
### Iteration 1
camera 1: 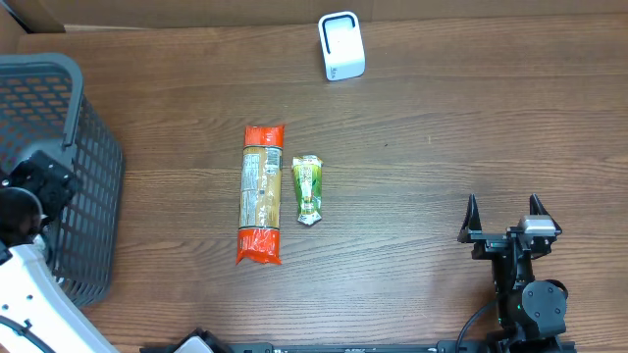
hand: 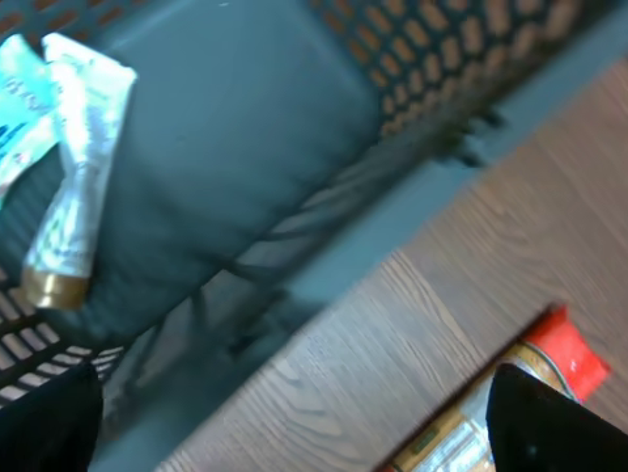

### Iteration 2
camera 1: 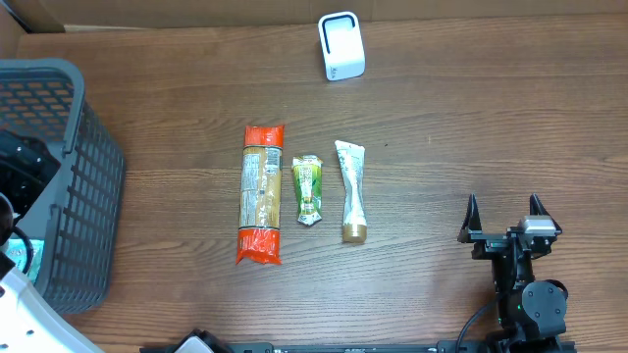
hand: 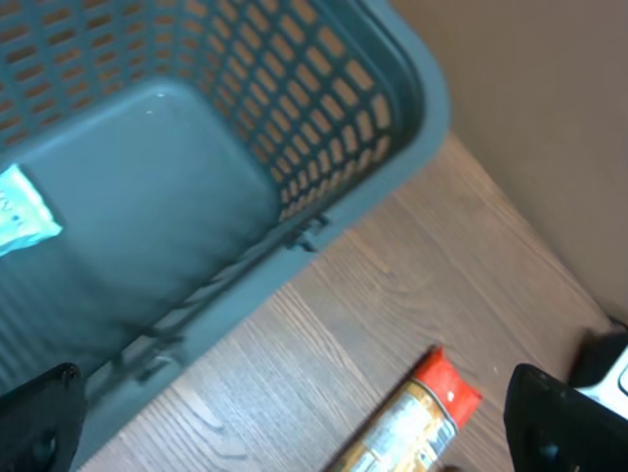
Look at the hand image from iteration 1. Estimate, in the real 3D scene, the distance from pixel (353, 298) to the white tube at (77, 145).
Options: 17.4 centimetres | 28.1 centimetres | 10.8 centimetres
28.1 centimetres
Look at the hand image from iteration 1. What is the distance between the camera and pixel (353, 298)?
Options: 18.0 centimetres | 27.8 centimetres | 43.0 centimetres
43.0 centimetres
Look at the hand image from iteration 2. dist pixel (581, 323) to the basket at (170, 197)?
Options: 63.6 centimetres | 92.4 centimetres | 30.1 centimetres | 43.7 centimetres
63.6 centimetres
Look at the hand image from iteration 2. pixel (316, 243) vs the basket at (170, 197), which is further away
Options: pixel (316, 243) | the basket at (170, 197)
the basket at (170, 197)
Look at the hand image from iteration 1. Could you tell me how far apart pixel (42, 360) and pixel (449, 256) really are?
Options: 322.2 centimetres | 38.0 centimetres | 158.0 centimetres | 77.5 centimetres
38.0 centimetres
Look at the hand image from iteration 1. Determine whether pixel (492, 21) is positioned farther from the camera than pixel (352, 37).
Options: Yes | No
No
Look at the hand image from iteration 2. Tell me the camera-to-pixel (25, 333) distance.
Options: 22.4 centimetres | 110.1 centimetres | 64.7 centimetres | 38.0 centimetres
38.0 centimetres
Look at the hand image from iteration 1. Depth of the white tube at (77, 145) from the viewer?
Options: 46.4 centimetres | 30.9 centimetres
30.9 centimetres
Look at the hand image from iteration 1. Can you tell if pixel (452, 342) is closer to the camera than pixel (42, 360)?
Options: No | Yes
No
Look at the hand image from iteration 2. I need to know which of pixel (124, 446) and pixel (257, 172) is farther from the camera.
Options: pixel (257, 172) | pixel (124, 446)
pixel (257, 172)
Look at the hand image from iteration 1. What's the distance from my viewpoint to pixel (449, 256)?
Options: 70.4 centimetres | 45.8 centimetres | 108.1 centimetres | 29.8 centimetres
45.8 centimetres
